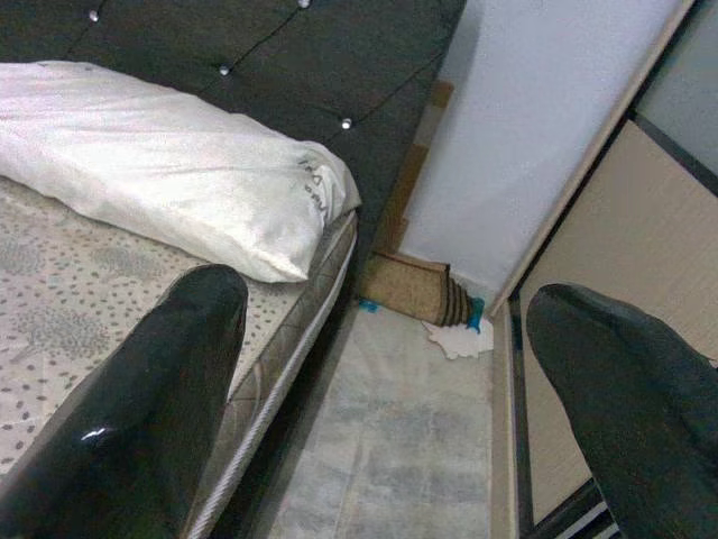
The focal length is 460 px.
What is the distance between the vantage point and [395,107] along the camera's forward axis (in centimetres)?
89.2

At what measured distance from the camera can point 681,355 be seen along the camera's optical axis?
0.07 m

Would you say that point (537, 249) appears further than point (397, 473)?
Yes

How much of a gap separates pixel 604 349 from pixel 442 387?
1186 mm

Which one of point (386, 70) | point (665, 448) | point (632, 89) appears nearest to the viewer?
point (665, 448)

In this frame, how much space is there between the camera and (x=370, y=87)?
34.79 inches

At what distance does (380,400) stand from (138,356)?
1.10m

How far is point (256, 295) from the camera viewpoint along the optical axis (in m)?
0.68

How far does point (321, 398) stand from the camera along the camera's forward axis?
1.07 meters

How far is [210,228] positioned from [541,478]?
2.530ft

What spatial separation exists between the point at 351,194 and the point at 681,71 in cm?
78.4

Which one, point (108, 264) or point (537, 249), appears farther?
point (537, 249)

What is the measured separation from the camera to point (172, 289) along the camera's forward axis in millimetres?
87

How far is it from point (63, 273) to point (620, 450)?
27.37 inches

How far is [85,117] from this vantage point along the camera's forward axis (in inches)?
26.76

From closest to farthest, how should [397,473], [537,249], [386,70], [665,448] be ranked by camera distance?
1. [665,448]
2. [386,70]
3. [397,473]
4. [537,249]

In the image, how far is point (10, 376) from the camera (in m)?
0.47

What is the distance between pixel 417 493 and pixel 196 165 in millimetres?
770

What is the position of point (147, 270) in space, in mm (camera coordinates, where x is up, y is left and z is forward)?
(1, 315, 658)

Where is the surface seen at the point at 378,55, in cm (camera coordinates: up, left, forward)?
(40.4, -2.5, 85.7)

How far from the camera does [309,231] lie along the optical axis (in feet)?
2.30

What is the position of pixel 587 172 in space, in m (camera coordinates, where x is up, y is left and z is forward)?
(0.271, -0.610, 1.255)

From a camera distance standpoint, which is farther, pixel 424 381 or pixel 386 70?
pixel 424 381
